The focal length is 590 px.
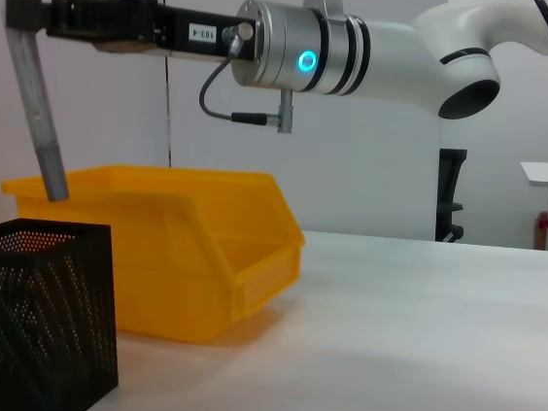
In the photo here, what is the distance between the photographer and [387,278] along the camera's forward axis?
2.089 ft

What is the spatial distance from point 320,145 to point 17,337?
588mm

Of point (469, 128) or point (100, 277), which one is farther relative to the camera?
point (469, 128)

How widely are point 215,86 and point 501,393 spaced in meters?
0.624

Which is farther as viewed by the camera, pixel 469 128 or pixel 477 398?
pixel 469 128

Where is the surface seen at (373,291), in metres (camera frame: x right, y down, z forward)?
(0.100, 0.087, 0.593)

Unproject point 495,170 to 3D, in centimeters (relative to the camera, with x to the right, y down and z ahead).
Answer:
(97.8, -15.5, 262.3)

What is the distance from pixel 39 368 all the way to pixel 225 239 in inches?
10.02

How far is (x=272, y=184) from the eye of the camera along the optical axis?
1.768 ft

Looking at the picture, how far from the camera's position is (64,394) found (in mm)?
354

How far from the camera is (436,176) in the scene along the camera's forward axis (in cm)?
82.2

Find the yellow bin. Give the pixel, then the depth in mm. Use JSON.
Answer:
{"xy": [201, 263], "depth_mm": 436}

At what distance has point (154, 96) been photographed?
2.854ft

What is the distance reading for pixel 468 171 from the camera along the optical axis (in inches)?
104.34

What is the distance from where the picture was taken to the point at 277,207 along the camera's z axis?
540 mm

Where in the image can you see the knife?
(38,118)

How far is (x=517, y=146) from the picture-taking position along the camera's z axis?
8.491 ft

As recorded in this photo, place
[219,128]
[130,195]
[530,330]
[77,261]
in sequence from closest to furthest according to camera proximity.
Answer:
[77,261] < [130,195] < [530,330] < [219,128]

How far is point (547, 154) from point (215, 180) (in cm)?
236.2

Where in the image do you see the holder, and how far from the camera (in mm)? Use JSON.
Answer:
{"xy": [46, 331], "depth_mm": 339}
